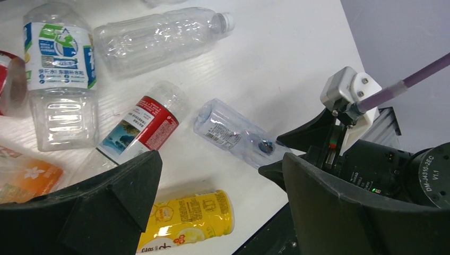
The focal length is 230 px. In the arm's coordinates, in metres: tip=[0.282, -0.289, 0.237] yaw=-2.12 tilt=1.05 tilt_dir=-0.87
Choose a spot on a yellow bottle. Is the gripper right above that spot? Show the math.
Yellow bottle: pixel (192, 219)
Spot straight below the gripper: (155, 150)
Offset right in the image ≈ 0.039 m
Offset up in the image ≈ -0.091 m
Image right, in the arm's axes = (cos(yaw), sin(yaw)) = (cos(-2.12), sin(-2.12)) = (-0.522, -0.853)
Image up, in the arm's axes = (-sin(yaw), cos(yaw)) = (0.853, -0.522)
Move = offset right × image right + offset up × image up = 0.039 × (-0.522, -0.853) + (-0.091) × (0.853, -0.522) = (-0.098, 0.014) m
New position = tip + move = (0.282, -0.289) + (-0.098, 0.014) = (0.184, -0.275) m
Length of the move = √((-0.098)² + 0.014²) = 0.099 m
Lined up (within 0.02 m)? 0.099 ≥ 0.02, so no
